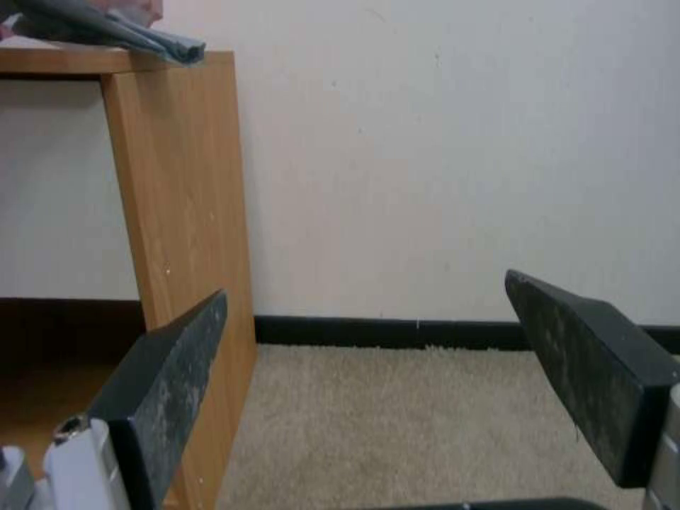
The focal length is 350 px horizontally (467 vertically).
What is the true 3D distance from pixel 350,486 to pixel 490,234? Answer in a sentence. That's roughly 0.466m.
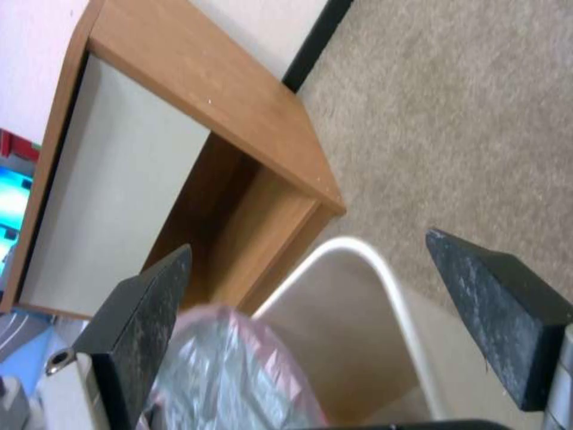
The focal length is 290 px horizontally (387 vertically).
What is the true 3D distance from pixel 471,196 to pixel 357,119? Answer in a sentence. That's roughly 0.266m.
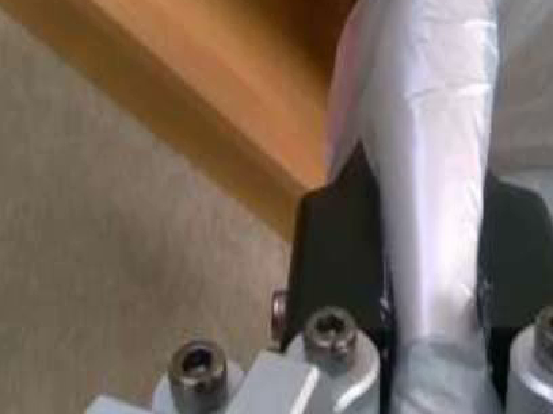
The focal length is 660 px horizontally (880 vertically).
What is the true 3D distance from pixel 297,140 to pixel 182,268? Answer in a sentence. That's roughly 0.104m.
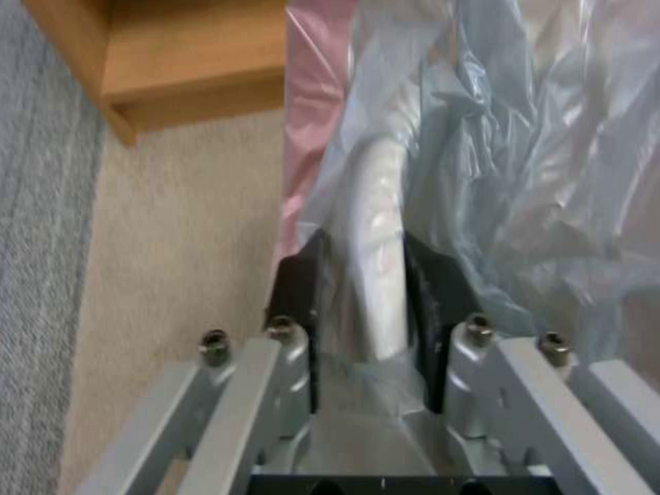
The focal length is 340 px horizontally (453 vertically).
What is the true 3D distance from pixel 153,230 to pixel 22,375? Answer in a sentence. That's roughly 0.171m.
